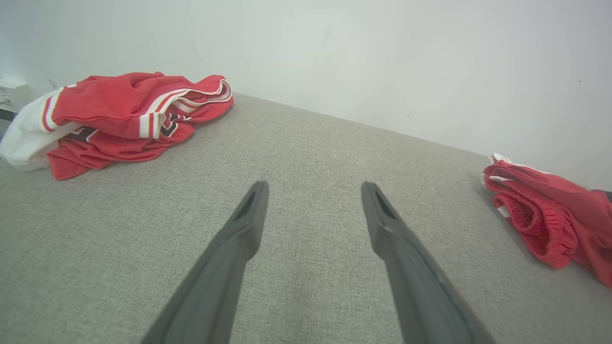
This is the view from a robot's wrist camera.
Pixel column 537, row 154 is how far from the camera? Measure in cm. 64.6
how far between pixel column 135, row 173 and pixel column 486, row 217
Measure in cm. 39.5
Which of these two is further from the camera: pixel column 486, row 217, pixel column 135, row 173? pixel column 486, row 217
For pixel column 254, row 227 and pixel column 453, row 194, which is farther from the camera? pixel column 453, row 194
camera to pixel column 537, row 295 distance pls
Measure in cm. 20.3
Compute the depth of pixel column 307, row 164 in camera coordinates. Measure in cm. 28.0
